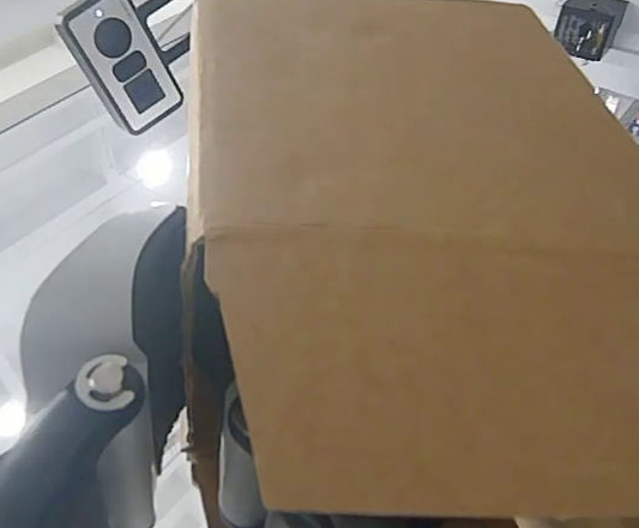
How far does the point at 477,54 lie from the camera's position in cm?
12.9

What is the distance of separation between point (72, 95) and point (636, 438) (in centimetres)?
472.7

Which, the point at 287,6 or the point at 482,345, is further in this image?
the point at 287,6

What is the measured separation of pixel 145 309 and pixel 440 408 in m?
0.048

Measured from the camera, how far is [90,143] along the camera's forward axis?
519.6cm

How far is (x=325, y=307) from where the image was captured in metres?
0.082

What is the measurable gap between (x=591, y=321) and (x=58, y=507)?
0.078 m

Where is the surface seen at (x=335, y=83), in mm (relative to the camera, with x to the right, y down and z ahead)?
(3, -35, 115)

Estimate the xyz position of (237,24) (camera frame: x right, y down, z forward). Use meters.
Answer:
(-0.017, -0.052, 0.124)

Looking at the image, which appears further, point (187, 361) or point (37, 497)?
point (187, 361)

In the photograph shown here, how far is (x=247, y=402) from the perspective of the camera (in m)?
0.073

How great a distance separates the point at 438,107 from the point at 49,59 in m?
4.883

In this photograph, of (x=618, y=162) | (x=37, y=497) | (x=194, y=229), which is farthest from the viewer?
(x=618, y=162)

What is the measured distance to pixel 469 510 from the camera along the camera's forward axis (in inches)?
2.84

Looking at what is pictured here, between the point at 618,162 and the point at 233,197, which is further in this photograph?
the point at 618,162

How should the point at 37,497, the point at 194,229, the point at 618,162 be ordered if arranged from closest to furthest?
the point at 37,497 → the point at 194,229 → the point at 618,162

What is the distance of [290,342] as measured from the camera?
0.256 ft

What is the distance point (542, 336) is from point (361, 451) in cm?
3.2

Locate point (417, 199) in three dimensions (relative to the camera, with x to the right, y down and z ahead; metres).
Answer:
(0.015, -0.010, 0.097)

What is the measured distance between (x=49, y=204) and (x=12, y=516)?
5610 mm

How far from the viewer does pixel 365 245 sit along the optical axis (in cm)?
8.9

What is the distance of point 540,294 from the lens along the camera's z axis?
0.092 m

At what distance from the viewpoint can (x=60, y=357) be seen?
0.285 feet
